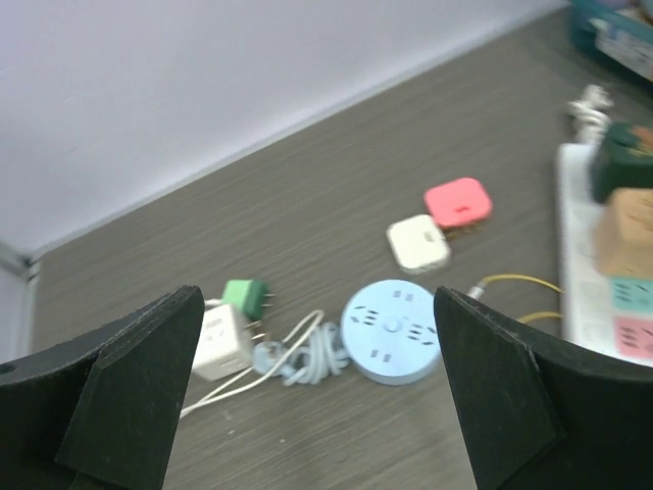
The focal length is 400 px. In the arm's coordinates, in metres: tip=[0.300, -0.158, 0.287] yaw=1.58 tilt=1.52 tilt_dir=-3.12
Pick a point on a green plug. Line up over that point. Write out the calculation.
Green plug: pixel (246, 298)
Where the gripper would land: (395, 439)
Error right in the picture ~ -0.148 m
Error up in the picture ~ 0.147 m
Picture right, in the arm's axes = (cos(yaw), sin(yaw)) = (cos(1.58), sin(1.58)) = (-0.009, 1.000)
Picture up, in the arm's axes = (-sin(yaw), cos(yaw)) = (-1.000, -0.009)
Move = error right * picture right + error up * picture up = -0.148 * (-0.009, 1.000) + 0.147 * (-1.000, -0.009) = (-0.146, -0.149) m
New position = tip + move = (0.300, -0.158) + (-0.146, -0.149) = (0.154, -0.307) m
Length of the move = sqrt((-0.146)**2 + (-0.149)**2) = 0.209 m
Lined up to begin with (within 0.02 m)? 0.209 >= 0.02, so no
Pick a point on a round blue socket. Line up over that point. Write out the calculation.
Round blue socket: pixel (393, 331)
Where the gripper would land: (395, 439)
Error right in the picture ~ 0.011 m
Error up in the picture ~ 0.089 m
Picture right, in the arm's axes = (cos(yaw), sin(yaw)) = (cos(1.58), sin(1.58)) = (-0.009, 1.000)
Picture up, in the arm's axes = (-sin(yaw), cos(yaw)) = (-1.000, -0.009)
Move = error right * picture right + error up * picture up = 0.011 * (-0.009, 1.000) + 0.089 * (-1.000, -0.009) = (-0.089, 0.010) m
New position = tip + move = (0.300, -0.158) + (-0.089, 0.010) = (0.211, -0.148) m
Length of the move = sqrt((-0.089)**2 + 0.010**2) = 0.090 m
Lined up to begin with (within 0.02 m)? 0.090 >= 0.02, so no
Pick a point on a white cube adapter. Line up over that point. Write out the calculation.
White cube adapter: pixel (219, 342)
Where the gripper would land: (395, 439)
Error right in the picture ~ -0.157 m
Error up in the picture ~ 0.085 m
Picture right, in the arm's axes = (cos(yaw), sin(yaw)) = (cos(1.58), sin(1.58)) = (-0.009, 1.000)
Picture up, in the arm's axes = (-sin(yaw), cos(yaw)) = (-1.000, -0.009)
Move = error right * picture right + error up * picture up = -0.157 * (-0.009, 1.000) + 0.085 * (-1.000, -0.009) = (-0.084, -0.158) m
New position = tip + move = (0.300, -0.158) + (-0.084, -0.158) = (0.216, -0.316) m
Length of the move = sqrt((-0.084)**2 + (-0.158)**2) = 0.179 m
Lined up to begin with (within 0.02 m)? 0.179 >= 0.02, so no
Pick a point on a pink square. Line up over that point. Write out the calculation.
Pink square: pixel (458, 200)
Where the gripper would land: (395, 439)
Error right in the picture ~ 0.101 m
Error up in the picture ~ 0.243 m
Picture right, in the arm's axes = (cos(yaw), sin(yaw)) = (cos(1.58), sin(1.58)) = (-0.009, 1.000)
Picture up, in the arm's axes = (-sin(yaw), cos(yaw)) = (-1.000, -0.009)
Move = error right * picture right + error up * picture up = 0.101 * (-0.009, 1.000) + 0.243 * (-1.000, -0.009) = (-0.244, 0.099) m
New position = tip + move = (0.300, -0.158) + (-0.244, 0.099) = (0.056, -0.059) m
Length of the move = sqrt((-0.244)**2 + 0.099**2) = 0.263 m
Lined up to begin with (within 0.02 m)? 0.263 >= 0.02, so no
